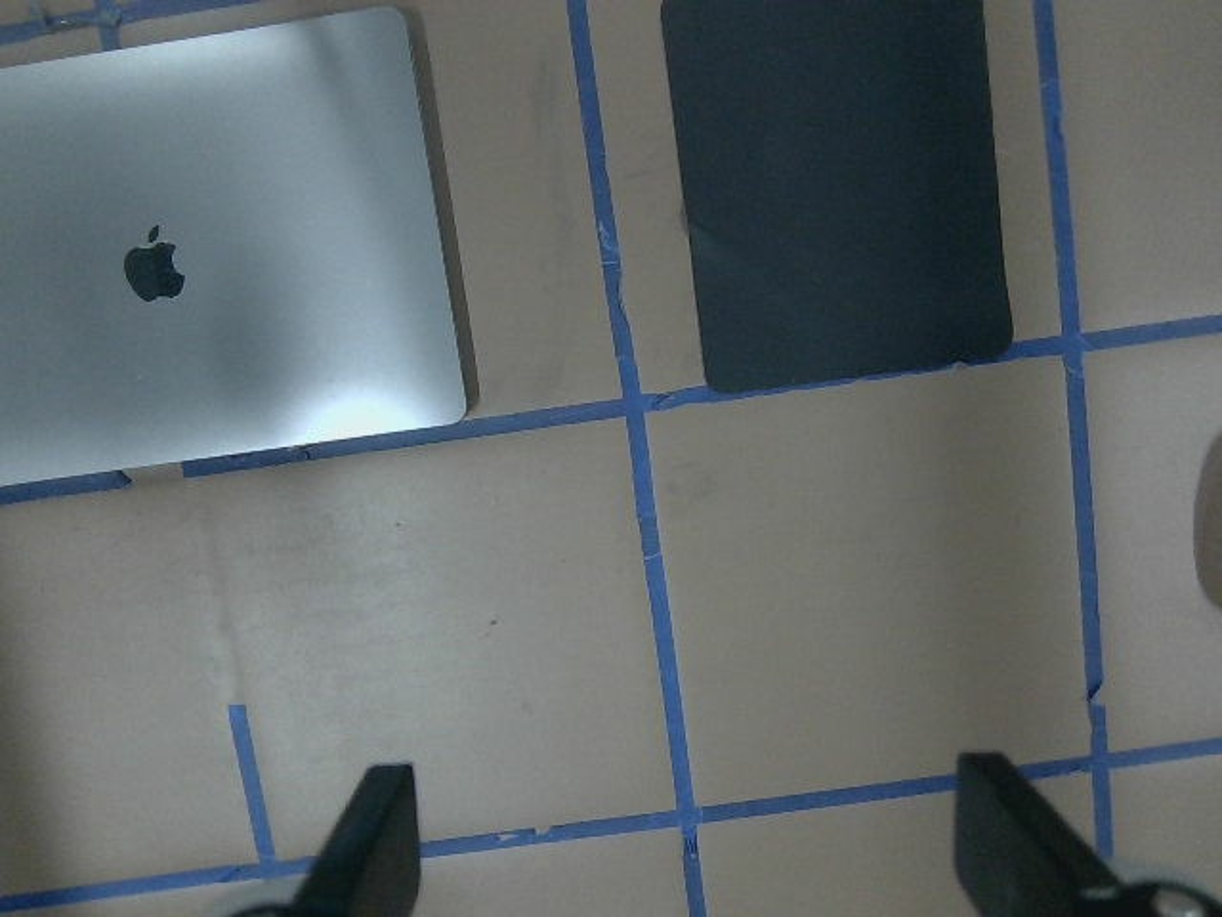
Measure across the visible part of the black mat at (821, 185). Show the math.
Physical span ≈ 16.4 cm
Endpoints: (683, 198), (995, 170)
Span in the image = sqrt((995 - 683)^2 + (198 - 170)^2) = 313 px
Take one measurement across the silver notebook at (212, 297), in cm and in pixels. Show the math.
Physical span ≈ 21.3 cm
Endpoints: (176, 43), (235, 453)
Span in the image = sqrt((235 - 176)^2 + (453 - 43)^2) = 414 px
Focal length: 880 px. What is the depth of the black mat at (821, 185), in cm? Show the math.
Depth = focal length * physical span / span in the image = 880 * 16.4 / 313 = 46.1 cm
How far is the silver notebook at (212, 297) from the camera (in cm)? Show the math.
Depth = focal length * physical span / span in the image = 880 * 21.3 / 414 = 45.3 cm
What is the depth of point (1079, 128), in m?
0.460
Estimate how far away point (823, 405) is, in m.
0.479
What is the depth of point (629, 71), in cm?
45.7
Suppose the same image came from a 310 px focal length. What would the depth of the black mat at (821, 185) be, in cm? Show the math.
Depth = focal length * physical span / span in the image = 310 * 16.4 / 313 = 16.2 cm
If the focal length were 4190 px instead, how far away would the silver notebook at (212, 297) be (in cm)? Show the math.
Depth = focal length * physical span / span in the image = 4190 * 21.3 / 414 = 215.6 cm
